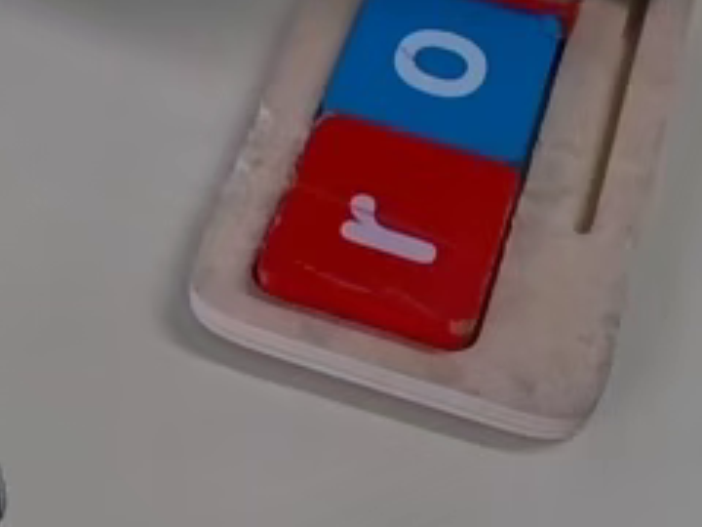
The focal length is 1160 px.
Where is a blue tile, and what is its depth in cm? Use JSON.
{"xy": [451, 68], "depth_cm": 17.2}
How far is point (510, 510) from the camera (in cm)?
15.1
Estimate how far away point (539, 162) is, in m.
0.170
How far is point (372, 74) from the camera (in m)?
0.170
